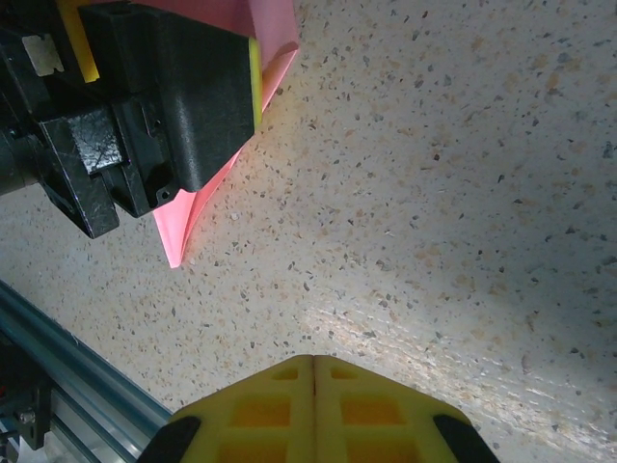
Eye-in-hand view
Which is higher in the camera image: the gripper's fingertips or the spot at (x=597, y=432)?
The gripper's fingertips are higher in the camera image.
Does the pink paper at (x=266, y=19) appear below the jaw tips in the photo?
No.
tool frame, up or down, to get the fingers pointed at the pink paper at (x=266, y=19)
Shift up.
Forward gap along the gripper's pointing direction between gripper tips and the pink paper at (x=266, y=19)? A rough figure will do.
Approximately 12 cm.
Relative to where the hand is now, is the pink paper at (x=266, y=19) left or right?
The pink paper at (x=266, y=19)? left.
